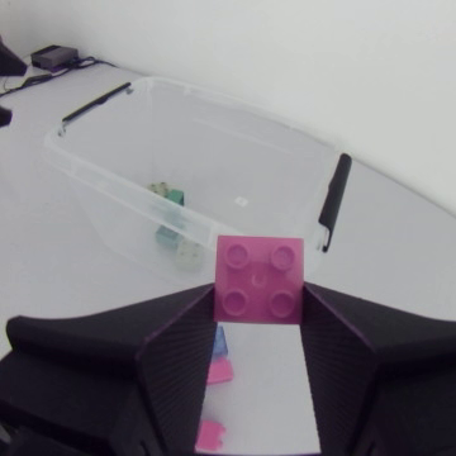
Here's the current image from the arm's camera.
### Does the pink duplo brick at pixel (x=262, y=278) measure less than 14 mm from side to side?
No

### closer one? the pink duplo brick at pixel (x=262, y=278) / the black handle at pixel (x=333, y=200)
The pink duplo brick

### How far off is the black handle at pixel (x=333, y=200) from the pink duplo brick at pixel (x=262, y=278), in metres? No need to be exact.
0.14 m

